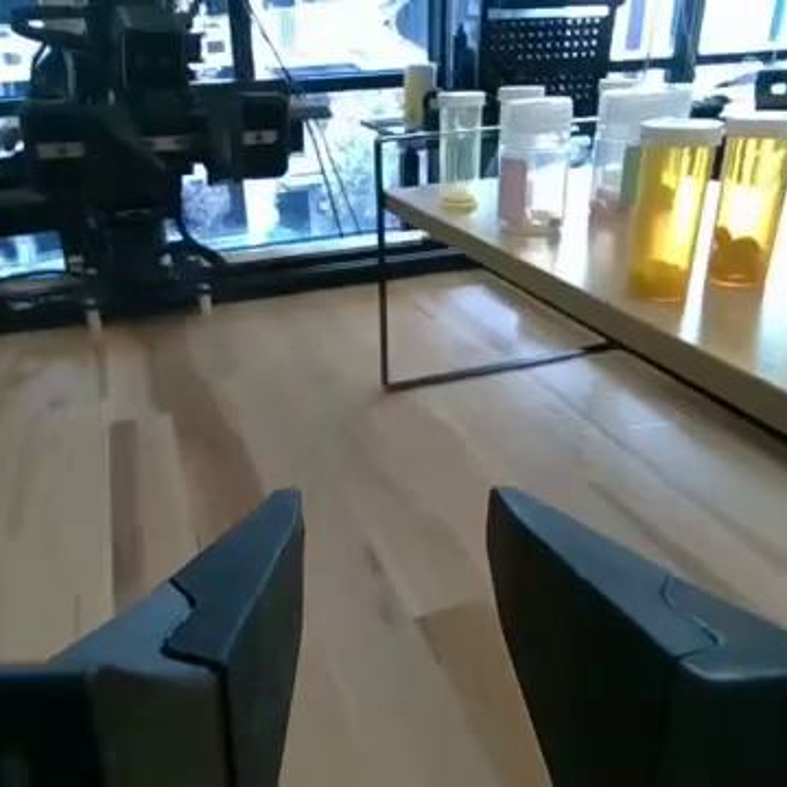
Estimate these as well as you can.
Suppose a robot must pull the yellow medicine bottle at 759,132, not push it, so it ends up further off-centre in the image. Which side of the yellow medicine bottle at 759,132 should the gripper hold, left or right? Right
Is there more horizontal room between the yellow medicine bottle at 759,132 and the right edge of the photo than between it and the left edge? No
